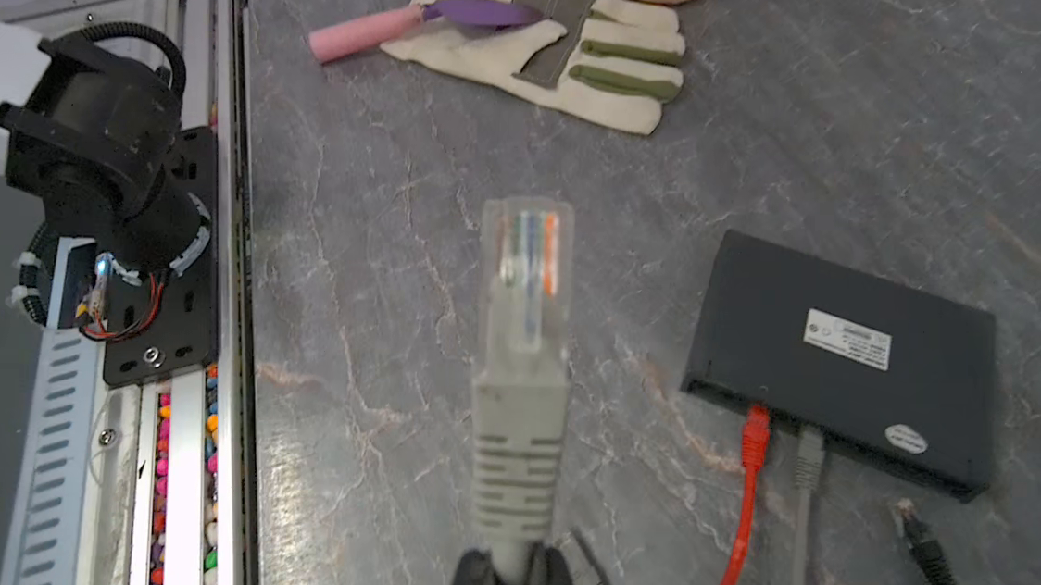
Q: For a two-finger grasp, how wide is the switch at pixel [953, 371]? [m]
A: ~0.105 m
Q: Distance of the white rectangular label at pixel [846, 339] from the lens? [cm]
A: ~36.8 cm
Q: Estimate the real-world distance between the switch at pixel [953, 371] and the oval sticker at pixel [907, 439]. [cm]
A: ~5.1 cm
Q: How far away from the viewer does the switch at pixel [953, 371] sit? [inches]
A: ~13.9 in
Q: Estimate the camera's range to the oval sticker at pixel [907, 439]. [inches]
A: ~13.3 in
